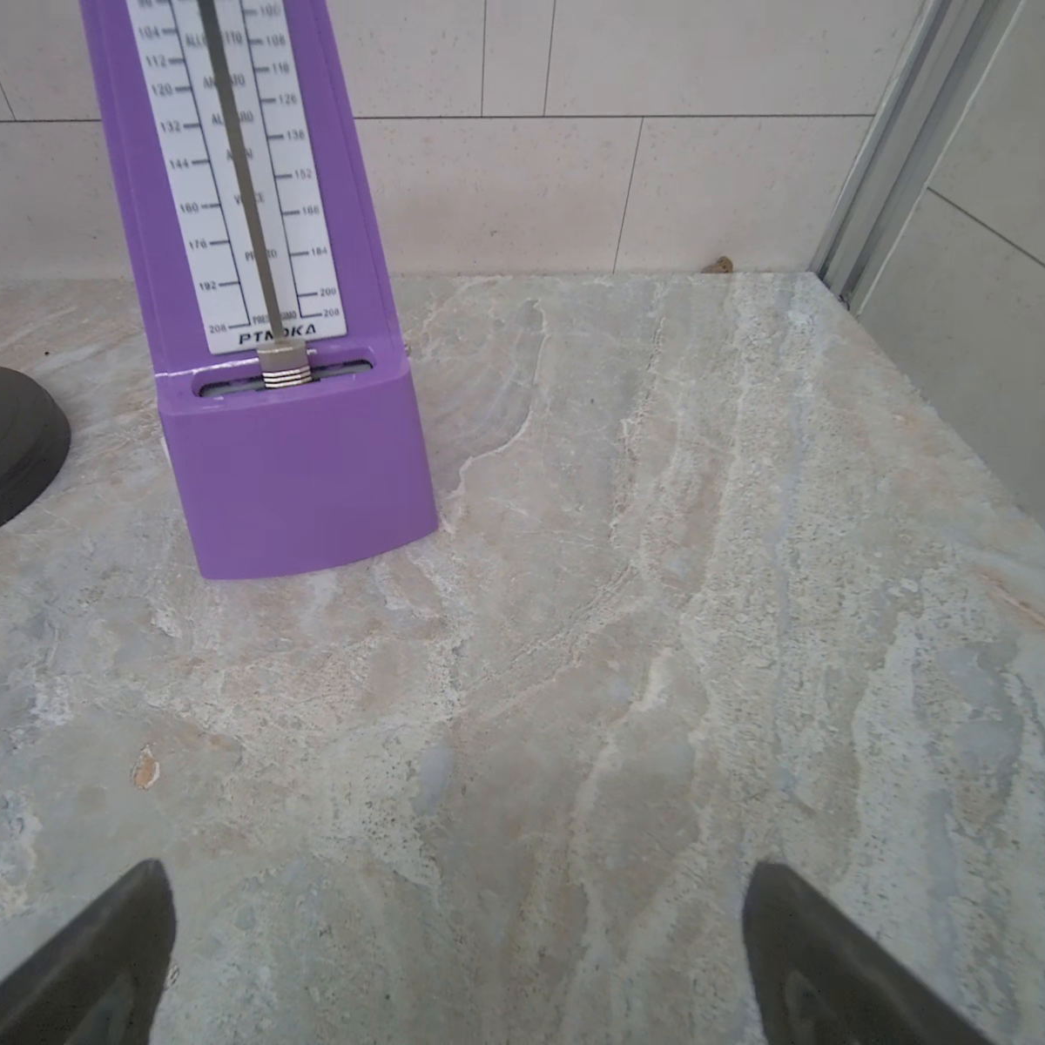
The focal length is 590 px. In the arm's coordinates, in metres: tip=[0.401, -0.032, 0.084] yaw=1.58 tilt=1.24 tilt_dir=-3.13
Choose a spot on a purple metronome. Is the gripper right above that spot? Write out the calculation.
Purple metronome: pixel (286, 407)
Where the gripper would land: (459, 988)
Error right in the image ≈ -0.057 m
Error up in the image ≈ 0.136 m
Image right, in the arm's axes = (cos(yaw), sin(yaw)) = (cos(1.58), sin(1.58)) = (-0.009, 1.000)
Image up, in the arm's axes = (-sin(yaw), cos(yaw)) = (-1.000, -0.009)
Move = error right × image right + error up × image up = -0.057 × (-0.009, 1.000) + 0.136 × (-1.000, -0.009) = (-0.135, -0.058) m
New position = tip + move = (0.401, -0.032) + (-0.135, -0.058) = (0.266, -0.090) m
Distance to move = √((-0.135)² + (-0.058)²) = 0.147 m
Lined up (within 0.02 m)? 0.147 ≥ 0.02, so no
